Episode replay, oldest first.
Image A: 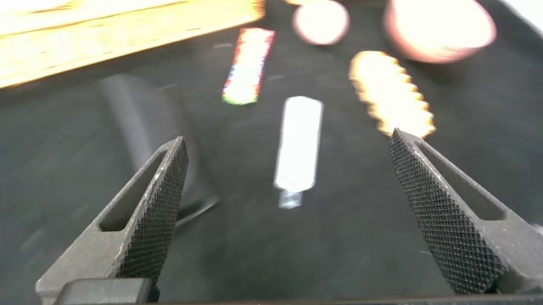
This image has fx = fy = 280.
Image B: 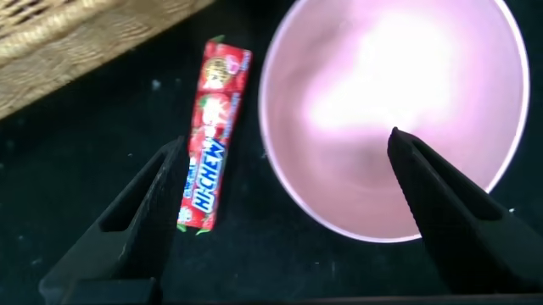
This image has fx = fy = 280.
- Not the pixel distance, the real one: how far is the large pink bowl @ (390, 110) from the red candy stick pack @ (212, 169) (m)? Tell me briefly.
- Approximately 0.134 m.
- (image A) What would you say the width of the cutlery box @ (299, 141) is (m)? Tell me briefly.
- I'd put it at 0.051 m.
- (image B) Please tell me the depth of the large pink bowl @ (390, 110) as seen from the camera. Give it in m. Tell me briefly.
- Somewhere near 0.199 m.
